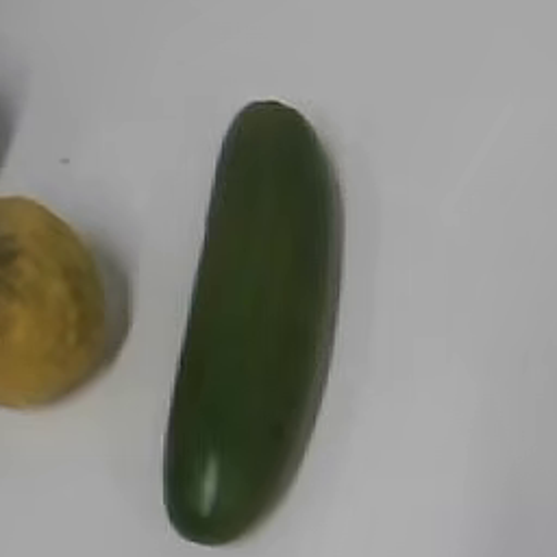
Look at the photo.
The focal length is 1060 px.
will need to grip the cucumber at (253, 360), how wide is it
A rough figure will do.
Somewhere near 5 cm.
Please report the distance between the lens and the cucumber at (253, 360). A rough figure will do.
The camera is 37 cm from the cucumber at (253, 360).
